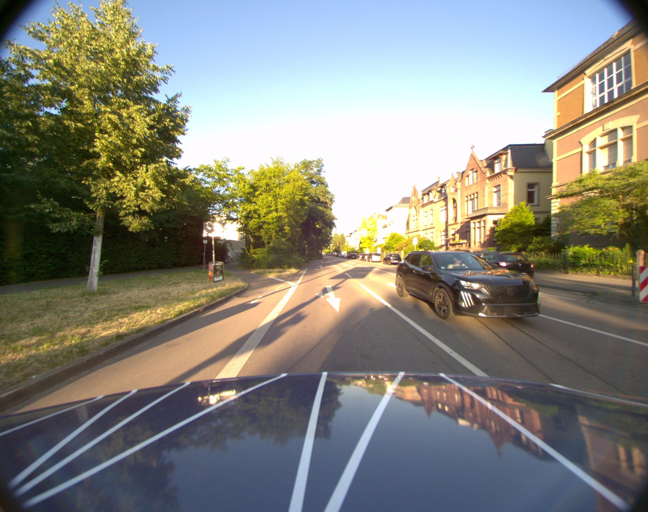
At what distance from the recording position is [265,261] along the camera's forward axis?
21.9 m

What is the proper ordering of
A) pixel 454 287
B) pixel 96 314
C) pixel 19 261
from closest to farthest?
pixel 454 287 < pixel 96 314 < pixel 19 261

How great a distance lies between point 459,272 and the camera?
6.60m

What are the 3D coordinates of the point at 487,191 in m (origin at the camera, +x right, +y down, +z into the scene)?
(19.34, -7.95, 27.11)

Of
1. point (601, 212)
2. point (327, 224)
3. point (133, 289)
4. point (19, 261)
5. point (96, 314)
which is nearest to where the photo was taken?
point (96, 314)

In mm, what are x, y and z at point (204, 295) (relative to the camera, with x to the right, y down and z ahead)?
(-4639, 1407, 8706)

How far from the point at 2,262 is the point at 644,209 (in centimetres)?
3371

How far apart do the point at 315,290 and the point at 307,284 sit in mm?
2238

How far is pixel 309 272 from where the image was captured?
2013 centimetres

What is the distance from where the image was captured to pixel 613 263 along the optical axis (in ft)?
36.2

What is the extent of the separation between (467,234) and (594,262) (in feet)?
65.9

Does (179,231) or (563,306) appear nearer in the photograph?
(563,306)

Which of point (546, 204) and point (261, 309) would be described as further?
point (546, 204)

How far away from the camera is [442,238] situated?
38.1 m

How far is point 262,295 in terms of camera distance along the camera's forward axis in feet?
31.9

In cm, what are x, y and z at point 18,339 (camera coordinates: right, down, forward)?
(-562, 148, 417)

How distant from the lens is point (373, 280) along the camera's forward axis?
12.8m

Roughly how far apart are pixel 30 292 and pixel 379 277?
17152 millimetres

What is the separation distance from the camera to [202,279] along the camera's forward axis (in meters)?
14.1

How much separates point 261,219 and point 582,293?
1058 inches

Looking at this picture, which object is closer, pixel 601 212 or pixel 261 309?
pixel 261 309

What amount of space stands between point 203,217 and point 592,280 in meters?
32.7

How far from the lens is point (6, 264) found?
37.9ft
